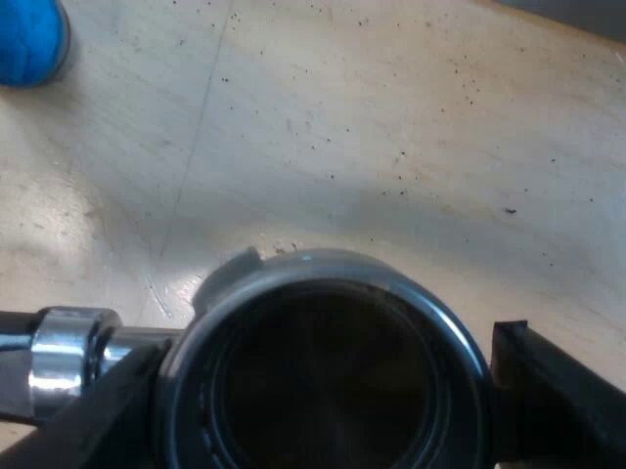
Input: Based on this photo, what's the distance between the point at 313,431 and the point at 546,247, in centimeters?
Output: 17.2cm
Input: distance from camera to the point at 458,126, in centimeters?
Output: 26.0cm
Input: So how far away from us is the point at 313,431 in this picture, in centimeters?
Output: 12.3cm
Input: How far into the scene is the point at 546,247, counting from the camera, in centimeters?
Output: 25.9cm
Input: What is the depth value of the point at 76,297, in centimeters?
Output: 29.1cm
